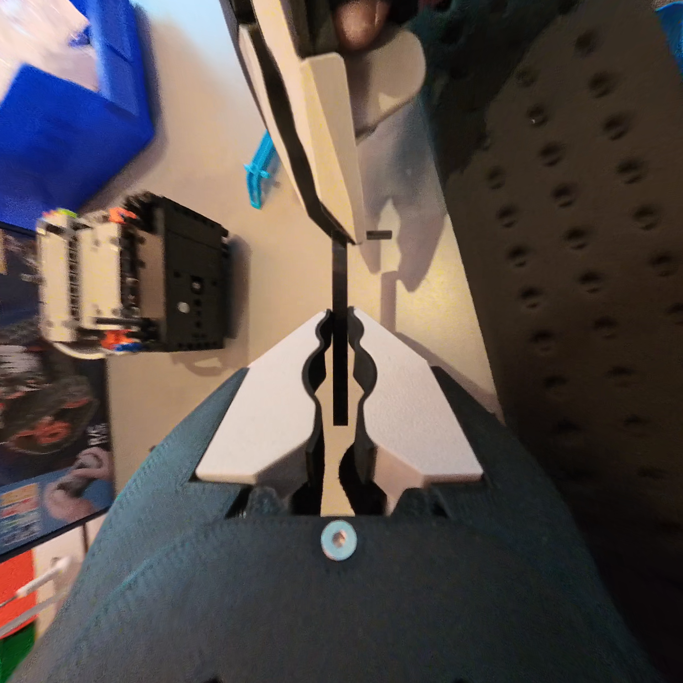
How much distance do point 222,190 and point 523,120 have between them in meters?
0.24

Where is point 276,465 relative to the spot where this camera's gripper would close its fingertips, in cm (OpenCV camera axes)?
(-1.5, 4.4, -8.6)

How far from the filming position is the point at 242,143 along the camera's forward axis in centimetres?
25.4

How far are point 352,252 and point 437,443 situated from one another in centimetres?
16.4

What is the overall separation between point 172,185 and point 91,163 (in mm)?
110

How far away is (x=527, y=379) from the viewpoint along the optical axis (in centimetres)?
14.3

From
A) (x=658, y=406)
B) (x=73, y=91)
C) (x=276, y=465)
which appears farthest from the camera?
(x=73, y=91)

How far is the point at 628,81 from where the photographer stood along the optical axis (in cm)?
12.5

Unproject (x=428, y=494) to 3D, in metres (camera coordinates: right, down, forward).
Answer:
(0.018, 0.032, 0.060)

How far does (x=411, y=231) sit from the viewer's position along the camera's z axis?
0.19 meters

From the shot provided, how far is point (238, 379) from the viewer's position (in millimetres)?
90

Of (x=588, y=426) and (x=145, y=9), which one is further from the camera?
(x=145, y=9)

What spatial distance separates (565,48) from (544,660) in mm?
220

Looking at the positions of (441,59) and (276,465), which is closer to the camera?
(276,465)

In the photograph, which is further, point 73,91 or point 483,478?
point 73,91

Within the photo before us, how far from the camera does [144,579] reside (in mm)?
45

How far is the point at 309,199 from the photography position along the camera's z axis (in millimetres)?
148

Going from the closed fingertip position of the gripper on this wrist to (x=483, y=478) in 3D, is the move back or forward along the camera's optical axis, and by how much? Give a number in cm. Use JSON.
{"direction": "back", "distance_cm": 8.9}

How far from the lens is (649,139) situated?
122 mm

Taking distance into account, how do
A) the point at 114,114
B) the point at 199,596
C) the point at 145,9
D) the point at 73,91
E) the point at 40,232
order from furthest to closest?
the point at 145,9 → the point at 114,114 → the point at 73,91 → the point at 40,232 → the point at 199,596

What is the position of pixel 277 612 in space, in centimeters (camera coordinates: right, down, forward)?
(-0.9, 3.9, 4.1)

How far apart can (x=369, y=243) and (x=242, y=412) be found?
15.7 cm

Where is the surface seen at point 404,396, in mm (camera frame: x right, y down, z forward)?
(18, 16, 83)

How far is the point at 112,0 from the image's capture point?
0.29m

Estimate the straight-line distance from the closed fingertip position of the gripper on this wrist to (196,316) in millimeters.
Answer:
130

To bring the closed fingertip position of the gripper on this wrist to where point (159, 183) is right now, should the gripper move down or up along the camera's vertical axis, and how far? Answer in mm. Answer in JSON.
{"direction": "up", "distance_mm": 154}

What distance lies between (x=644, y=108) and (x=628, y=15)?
43 millimetres
